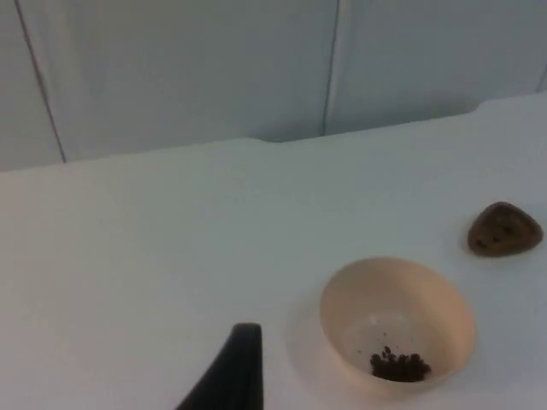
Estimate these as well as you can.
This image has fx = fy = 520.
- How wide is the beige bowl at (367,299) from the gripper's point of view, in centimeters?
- It's about 13.5 cm across.
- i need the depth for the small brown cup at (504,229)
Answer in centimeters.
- Depth: 64.5 cm.
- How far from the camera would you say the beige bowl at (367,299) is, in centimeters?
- Close to 55.3 cm.
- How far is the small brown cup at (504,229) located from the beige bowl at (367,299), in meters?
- They're about 0.216 m apart.
